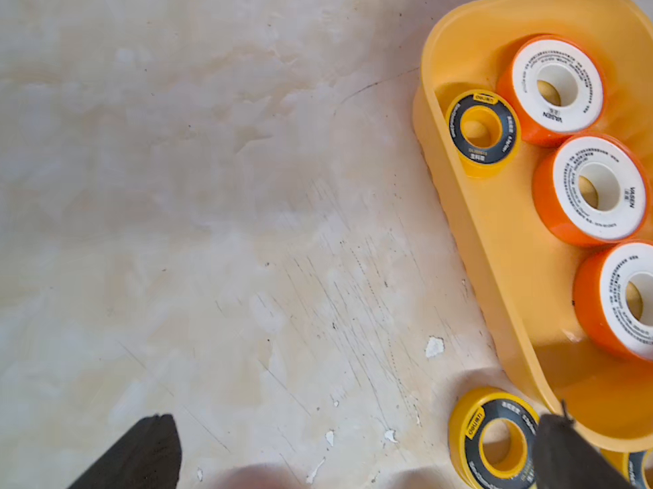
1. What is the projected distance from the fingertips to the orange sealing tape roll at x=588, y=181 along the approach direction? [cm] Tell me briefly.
22.4cm ahead.
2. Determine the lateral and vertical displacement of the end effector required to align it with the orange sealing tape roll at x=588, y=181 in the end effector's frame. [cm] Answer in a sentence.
Shift 17.2cm right and 5.0cm down.
